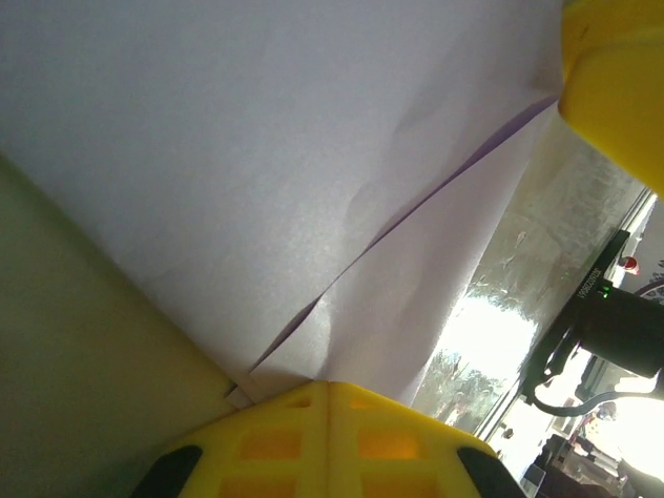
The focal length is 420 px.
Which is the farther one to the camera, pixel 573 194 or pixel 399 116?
pixel 573 194

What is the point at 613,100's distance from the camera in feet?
0.25

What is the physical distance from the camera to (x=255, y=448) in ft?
0.23

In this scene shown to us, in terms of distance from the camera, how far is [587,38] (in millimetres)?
110

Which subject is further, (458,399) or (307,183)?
(458,399)

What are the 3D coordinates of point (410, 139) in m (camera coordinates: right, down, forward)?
(0.016, -0.022, 0.083)

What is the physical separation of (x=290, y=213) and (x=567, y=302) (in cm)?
33.9

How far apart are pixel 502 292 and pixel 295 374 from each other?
125mm

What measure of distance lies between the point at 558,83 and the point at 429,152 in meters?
0.06

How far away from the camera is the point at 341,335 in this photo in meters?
0.09

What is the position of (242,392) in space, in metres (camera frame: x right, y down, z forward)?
(-0.017, 0.026, 0.075)

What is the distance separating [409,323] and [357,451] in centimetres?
5.6

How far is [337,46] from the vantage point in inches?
2.40

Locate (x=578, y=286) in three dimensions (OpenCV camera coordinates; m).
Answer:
(0.207, 0.031, 0.348)

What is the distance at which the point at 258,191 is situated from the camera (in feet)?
0.20

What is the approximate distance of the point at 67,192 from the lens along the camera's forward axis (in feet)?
0.14

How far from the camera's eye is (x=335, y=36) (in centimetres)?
6.0

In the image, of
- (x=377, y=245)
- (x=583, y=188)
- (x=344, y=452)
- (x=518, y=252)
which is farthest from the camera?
(x=583, y=188)

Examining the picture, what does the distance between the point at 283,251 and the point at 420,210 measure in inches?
1.61

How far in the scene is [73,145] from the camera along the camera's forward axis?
4.1cm

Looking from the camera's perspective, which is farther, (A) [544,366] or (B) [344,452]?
(A) [544,366]

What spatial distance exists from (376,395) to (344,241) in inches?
1.27

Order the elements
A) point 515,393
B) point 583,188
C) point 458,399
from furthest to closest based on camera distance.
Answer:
1. point 515,393
2. point 583,188
3. point 458,399
